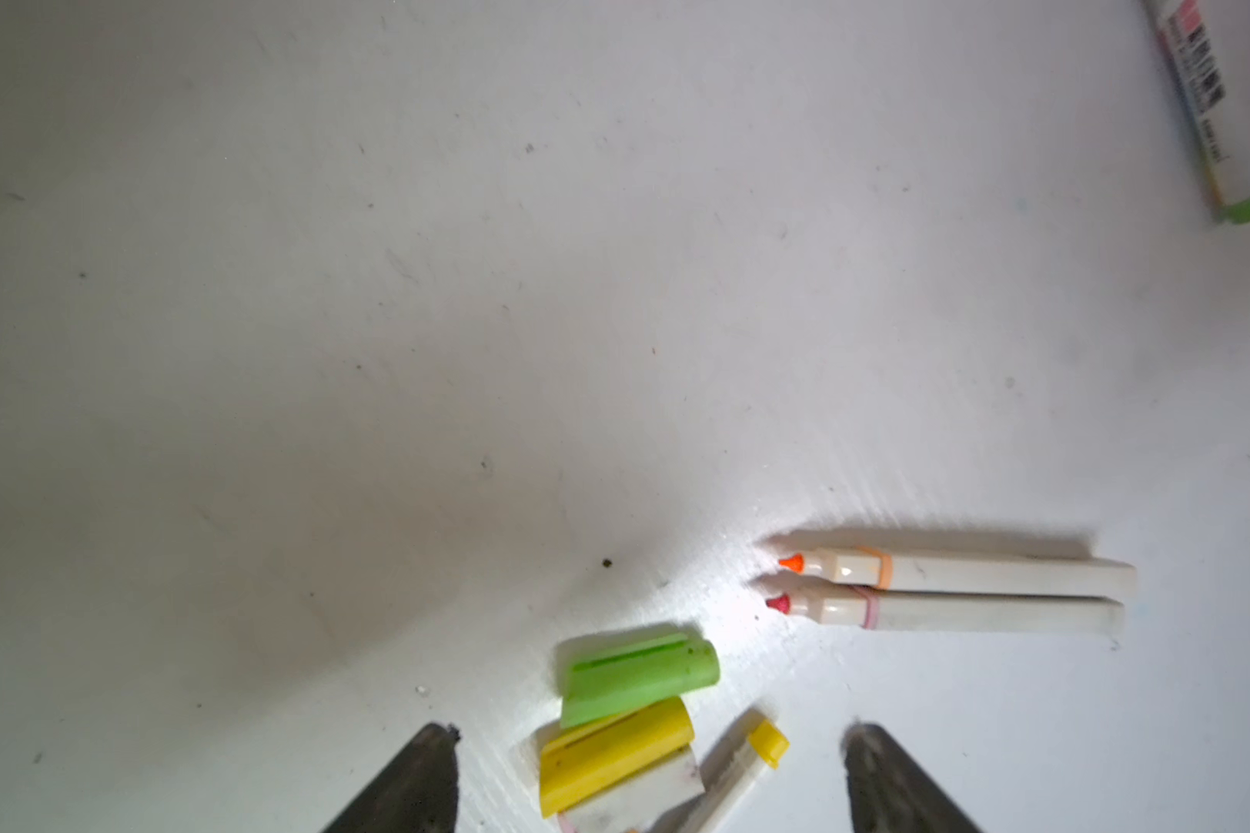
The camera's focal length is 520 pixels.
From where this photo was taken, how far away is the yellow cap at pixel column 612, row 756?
13.1 cm

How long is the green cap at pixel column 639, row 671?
4.0 cm

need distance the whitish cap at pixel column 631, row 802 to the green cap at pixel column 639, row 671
3.4 cm

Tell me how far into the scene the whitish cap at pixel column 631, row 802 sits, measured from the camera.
13.5 cm

